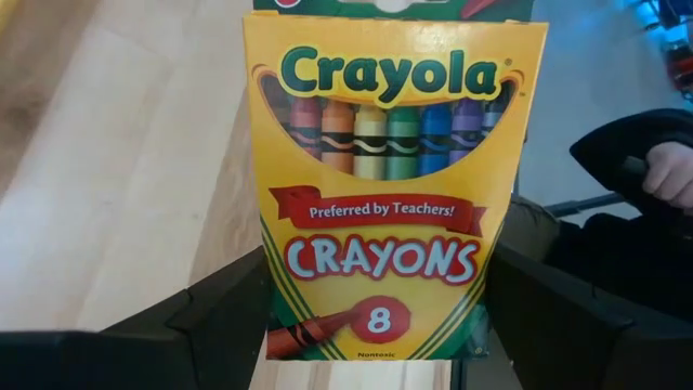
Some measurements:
What's farther from the viewpoint: the surface at [453, 69] or the surface at [42, 78]?
Answer: That would be the surface at [42, 78].
What's farther from the viewpoint: the surface at [321, 246] or the surface at [612, 111]?
Answer: That would be the surface at [612, 111].
What's farther from the viewpoint: the surface at [589, 41] or the surface at [628, 22]?
Answer: That would be the surface at [628, 22].
If I'm looking through this camera, how far away is the surface at [480, 148], in cm?
Answer: Somewhere near 8.6 cm.
need distance the surface at [480, 148] to the surface at [628, 22]
Measure in cm.
Answer: The distance is about 529.4 cm.
Measure the surface at [589, 41] to the surface at [42, 78], straight line. Measure in cm.
Answer: 394.9 cm or so.
How far are the surface at [612, 111] and the surface at [321, 246] from each other, in cm?
Answer: About 396.8 cm apart.
